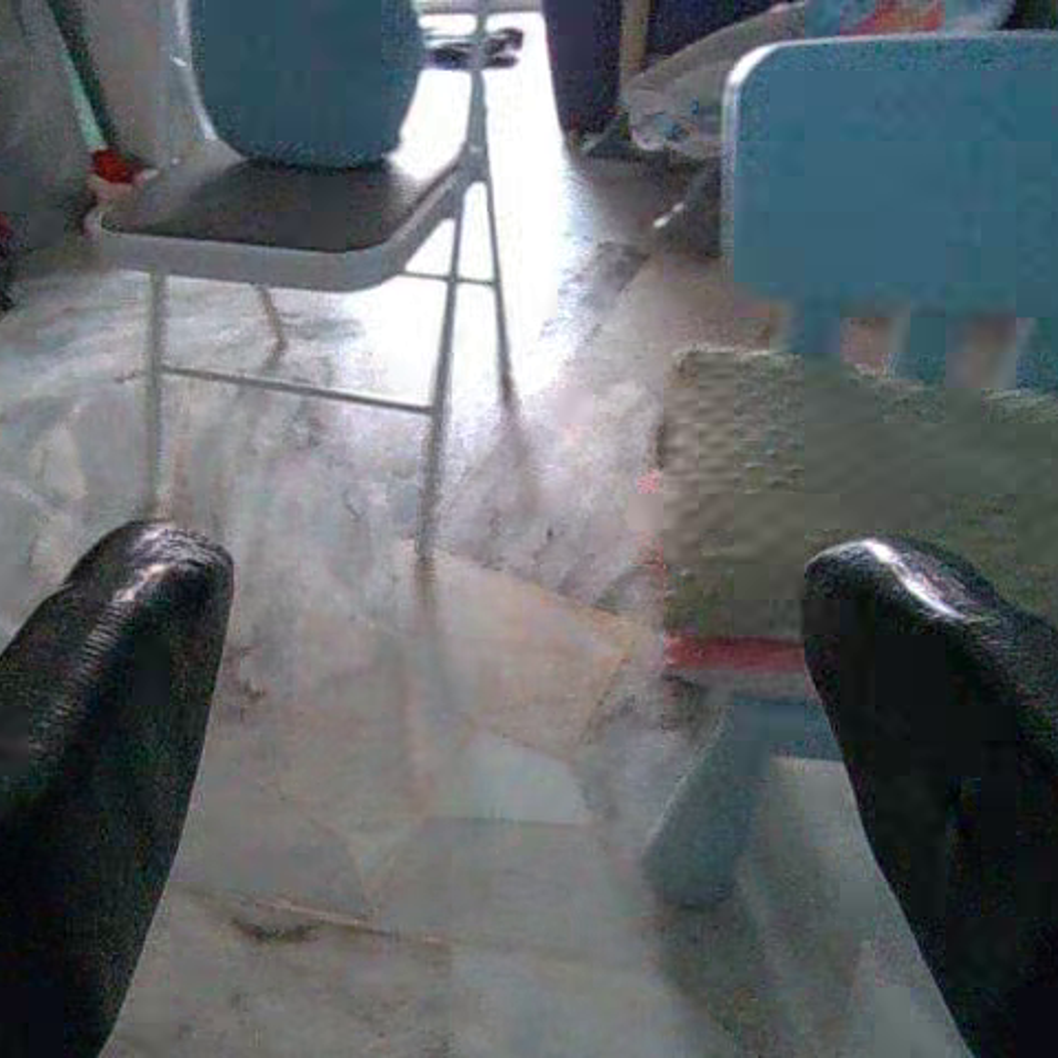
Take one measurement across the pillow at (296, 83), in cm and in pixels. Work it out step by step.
Physical size ≈ 26.4 cm
Edge pixels: (199, 83), (415, 83)
Size in the image = 415 - 199 = 216 px
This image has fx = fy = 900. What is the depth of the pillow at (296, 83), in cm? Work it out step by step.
Distance from the camera = focal length × physical size / size in the image = 900 × 26.4 / 216 = 110.0 cm
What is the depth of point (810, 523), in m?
0.61
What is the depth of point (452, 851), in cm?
90.6
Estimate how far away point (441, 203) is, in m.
1.04
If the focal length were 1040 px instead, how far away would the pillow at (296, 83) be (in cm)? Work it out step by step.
Distance from the camera = focal length × physical size / size in the image = 1040 × 26.4 / 216 = 127.1 cm
